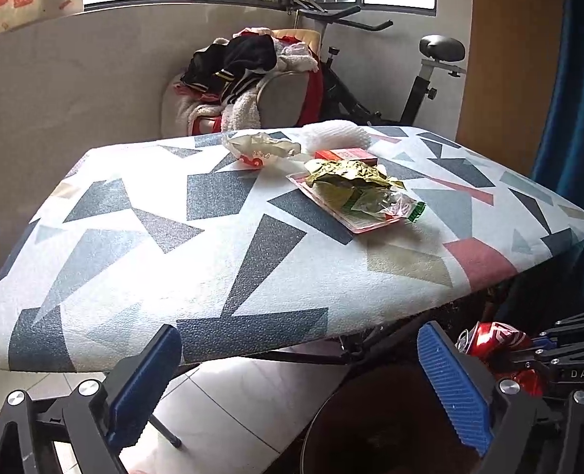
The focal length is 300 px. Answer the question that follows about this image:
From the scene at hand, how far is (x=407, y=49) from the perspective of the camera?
48.42 inches

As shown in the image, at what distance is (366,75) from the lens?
4.760 feet

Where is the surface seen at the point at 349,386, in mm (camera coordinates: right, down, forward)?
(70, 184, 332)

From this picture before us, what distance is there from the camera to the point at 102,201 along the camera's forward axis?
0.382 meters

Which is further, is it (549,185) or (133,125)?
(133,125)

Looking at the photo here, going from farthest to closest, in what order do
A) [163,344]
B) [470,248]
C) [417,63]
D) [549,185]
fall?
[417,63] > [549,185] > [470,248] > [163,344]

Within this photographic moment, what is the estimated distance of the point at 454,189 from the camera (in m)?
0.433

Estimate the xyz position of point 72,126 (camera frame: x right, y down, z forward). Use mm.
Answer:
(-888, -446, 911)

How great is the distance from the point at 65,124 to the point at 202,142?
805 millimetres

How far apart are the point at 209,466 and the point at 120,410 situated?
62.3cm

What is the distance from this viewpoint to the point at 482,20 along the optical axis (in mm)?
580

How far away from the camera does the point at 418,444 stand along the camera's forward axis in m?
0.363

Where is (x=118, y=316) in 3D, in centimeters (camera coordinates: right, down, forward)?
(-14.6, 6.6, 21.6)

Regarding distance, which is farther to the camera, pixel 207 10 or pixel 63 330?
pixel 207 10

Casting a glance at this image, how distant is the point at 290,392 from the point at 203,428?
22.7 centimetres

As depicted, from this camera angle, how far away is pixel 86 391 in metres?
0.063

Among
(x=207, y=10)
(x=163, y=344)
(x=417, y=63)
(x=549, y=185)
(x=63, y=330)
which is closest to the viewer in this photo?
(x=163, y=344)

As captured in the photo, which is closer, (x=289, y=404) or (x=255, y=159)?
(x=255, y=159)

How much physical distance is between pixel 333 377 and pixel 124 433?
2.339 feet

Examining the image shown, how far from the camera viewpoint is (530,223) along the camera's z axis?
13.92 inches

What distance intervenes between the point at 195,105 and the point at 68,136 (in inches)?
21.92

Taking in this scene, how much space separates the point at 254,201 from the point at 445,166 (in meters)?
0.388

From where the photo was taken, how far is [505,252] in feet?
0.970
